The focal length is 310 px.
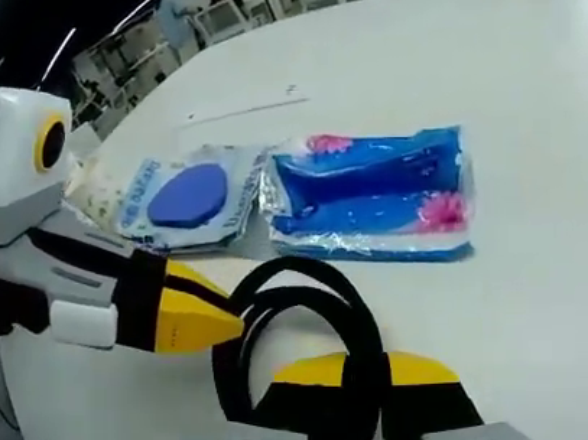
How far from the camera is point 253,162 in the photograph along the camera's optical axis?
255 mm

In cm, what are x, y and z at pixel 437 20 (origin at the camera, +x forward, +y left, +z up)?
(39.0, -22.0, 33.9)

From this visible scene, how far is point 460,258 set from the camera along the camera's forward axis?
5.73 inches

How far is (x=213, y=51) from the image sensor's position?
910mm

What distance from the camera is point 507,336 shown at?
109mm

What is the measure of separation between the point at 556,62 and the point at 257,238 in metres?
0.367

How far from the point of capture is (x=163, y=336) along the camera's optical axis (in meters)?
0.117

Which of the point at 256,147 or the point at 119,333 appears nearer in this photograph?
the point at 119,333

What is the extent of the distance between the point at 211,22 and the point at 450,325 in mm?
3251

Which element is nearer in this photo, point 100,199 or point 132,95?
point 100,199

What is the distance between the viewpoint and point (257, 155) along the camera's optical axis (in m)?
0.259

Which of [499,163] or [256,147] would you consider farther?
[256,147]

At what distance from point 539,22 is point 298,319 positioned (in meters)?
0.547

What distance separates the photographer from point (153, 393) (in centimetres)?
17.5

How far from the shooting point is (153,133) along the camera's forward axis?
0.532m

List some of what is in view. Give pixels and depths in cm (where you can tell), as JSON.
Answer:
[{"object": "cable", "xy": [360, 318]}, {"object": "blue wrapped packet", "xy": [366, 191], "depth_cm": 19.0}]

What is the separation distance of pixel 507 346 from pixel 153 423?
0.722 feet

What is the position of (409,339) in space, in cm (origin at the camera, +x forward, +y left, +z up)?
(13.3, -5.4, -5.9)
